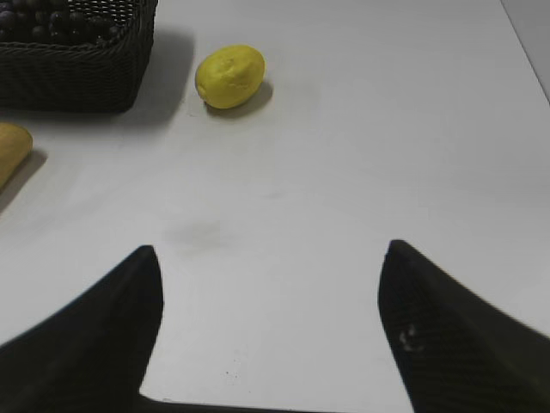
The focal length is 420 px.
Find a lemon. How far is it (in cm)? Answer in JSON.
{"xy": [229, 77], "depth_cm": 43.5}
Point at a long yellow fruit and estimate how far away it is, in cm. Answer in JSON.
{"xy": [9, 151], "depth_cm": 38.6}
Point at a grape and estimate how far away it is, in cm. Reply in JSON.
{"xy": [51, 21], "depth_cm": 47.9}
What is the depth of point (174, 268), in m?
0.355
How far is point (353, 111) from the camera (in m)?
0.471
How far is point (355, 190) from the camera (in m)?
0.404
